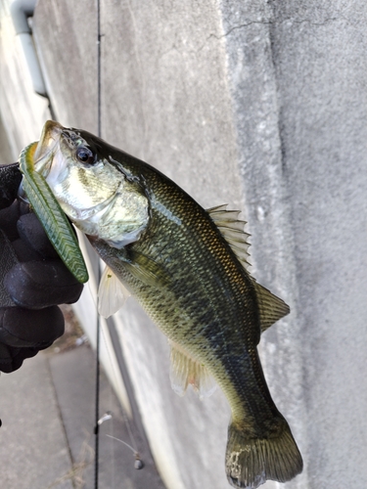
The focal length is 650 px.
How much does the green soft plastic lure @ x=52, y=215 measure along its longest side (inches)? Leave out the unit. 3.7
Please tell me the depth of the green soft plastic lure @ x=52, y=215 as seen from the camera. Answer in inches. Leave out the unit. 16.8
Grasp planning: width of the green soft plastic lure @ x=52, y=215 (inches)? Leave out the unit. 0.6
